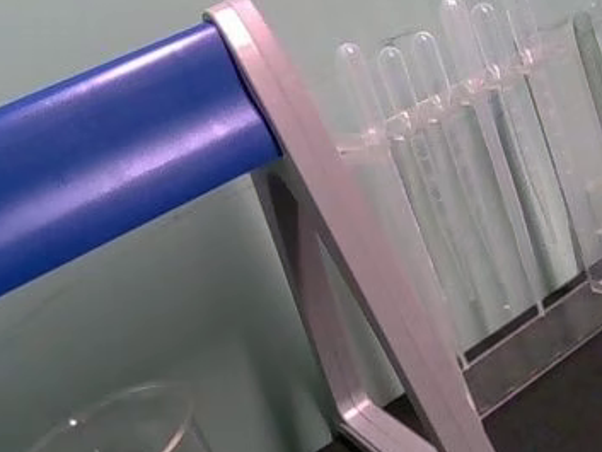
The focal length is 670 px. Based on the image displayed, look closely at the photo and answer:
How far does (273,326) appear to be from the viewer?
0.47m

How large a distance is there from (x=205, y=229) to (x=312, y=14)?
166 mm

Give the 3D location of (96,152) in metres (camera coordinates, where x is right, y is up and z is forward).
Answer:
(-0.081, 0.029, 0.264)

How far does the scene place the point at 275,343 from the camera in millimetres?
468

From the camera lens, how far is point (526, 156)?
0.50 metres

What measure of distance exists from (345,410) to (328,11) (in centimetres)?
27.1

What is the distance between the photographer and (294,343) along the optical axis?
0.47 metres

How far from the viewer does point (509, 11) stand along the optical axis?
0.50m

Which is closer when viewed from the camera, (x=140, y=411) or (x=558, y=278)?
(x=140, y=411)

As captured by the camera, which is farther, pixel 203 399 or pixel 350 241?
pixel 203 399

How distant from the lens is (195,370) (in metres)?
0.45

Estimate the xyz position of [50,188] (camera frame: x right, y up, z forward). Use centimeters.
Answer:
(-9.6, 1.4, 25.6)

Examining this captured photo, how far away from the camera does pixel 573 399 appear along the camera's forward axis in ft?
1.36

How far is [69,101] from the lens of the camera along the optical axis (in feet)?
0.86

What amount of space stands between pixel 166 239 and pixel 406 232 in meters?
0.15

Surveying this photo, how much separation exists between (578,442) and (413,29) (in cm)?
29.4

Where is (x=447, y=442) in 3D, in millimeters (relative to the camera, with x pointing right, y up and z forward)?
(70, -103, 325)

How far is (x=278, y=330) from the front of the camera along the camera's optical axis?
1.536 ft

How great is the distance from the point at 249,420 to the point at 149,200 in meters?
0.24

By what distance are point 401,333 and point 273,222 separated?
11.4cm
